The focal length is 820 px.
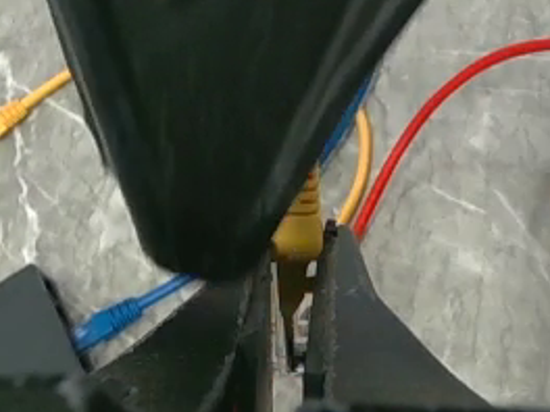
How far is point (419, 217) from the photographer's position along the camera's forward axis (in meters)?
0.41

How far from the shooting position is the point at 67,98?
0.49 m

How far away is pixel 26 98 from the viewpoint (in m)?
0.48

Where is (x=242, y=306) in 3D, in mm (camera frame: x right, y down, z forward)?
(-4, 12, 103)

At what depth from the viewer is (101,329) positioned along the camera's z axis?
400 mm

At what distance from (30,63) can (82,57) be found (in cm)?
44.4

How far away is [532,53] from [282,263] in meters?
0.35

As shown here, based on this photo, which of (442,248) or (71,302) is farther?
(71,302)

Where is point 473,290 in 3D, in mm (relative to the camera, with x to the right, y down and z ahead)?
(94, 40, 384)

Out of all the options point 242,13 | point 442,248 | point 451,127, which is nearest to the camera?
point 242,13

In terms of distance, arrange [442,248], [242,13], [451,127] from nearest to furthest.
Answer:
[242,13] < [442,248] < [451,127]

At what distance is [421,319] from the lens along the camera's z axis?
0.38m

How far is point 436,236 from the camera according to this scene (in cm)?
40.0

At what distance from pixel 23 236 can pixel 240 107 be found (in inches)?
15.20

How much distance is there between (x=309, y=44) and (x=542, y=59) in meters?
0.38

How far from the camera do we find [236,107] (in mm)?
90

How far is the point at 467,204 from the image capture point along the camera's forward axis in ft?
1.32

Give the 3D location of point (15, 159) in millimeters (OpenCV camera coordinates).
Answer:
(-147, -28, 477)

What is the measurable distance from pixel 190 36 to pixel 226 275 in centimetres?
2.9

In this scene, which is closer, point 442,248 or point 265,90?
point 265,90

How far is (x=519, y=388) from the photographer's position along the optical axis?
0.36 metres
